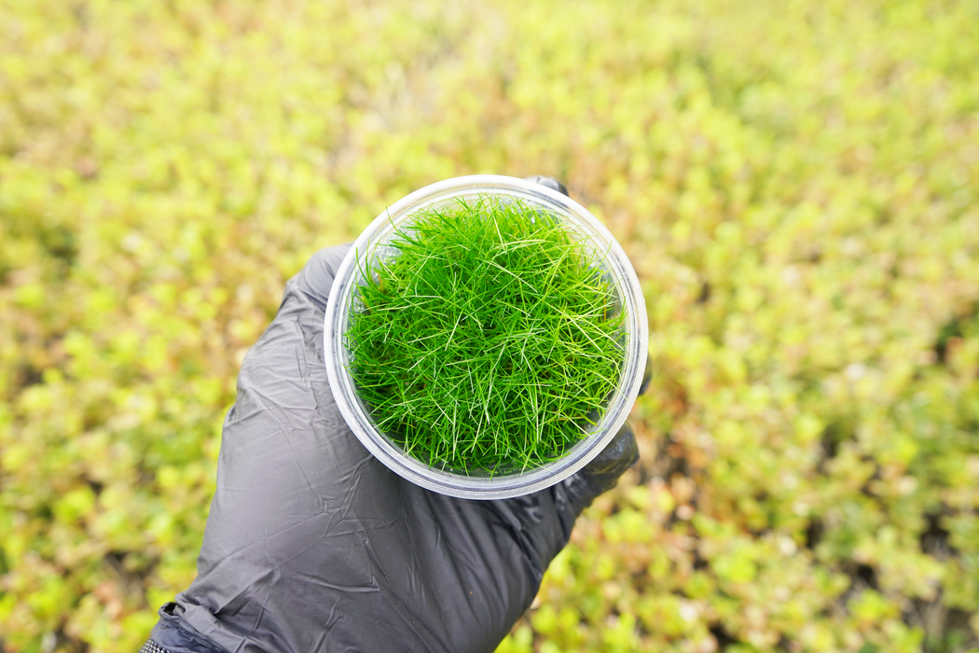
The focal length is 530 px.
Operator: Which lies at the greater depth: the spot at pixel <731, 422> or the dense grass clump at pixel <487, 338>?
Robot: It would be the spot at pixel <731, 422>.
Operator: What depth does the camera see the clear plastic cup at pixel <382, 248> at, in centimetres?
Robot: The depth is 13.5 centimetres.
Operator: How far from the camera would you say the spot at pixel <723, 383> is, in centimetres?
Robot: It's about 20.1 centimetres away.
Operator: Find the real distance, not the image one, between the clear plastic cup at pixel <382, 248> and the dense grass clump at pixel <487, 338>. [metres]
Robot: I'd say 0.038 metres.
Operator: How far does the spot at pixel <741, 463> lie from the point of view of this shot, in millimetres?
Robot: I'd estimate 184 millimetres.
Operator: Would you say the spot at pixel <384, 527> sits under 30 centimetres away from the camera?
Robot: Yes
